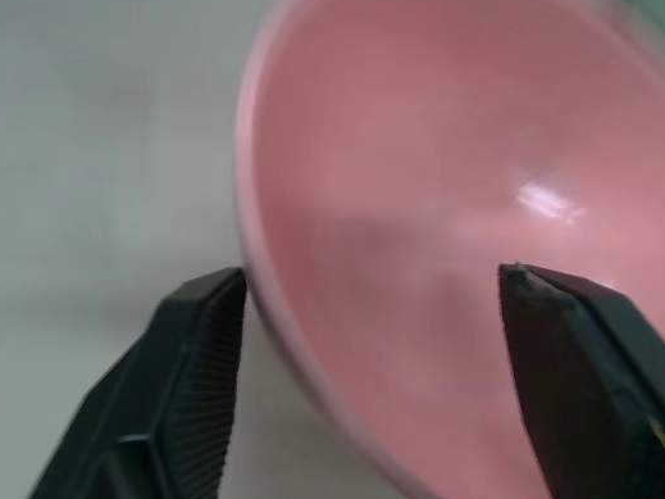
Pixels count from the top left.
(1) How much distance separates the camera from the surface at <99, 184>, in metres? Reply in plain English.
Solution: The depth of the surface at <99, 184> is 0.136 m.
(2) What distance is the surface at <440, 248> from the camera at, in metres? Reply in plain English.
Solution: The distance between the lens and the surface at <440, 248> is 0.142 m.
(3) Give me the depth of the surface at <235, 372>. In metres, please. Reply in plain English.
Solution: Relative to the camera, the surface at <235, 372> sits at a depth of 0.090 m.
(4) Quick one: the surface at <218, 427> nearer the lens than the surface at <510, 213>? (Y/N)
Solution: Y
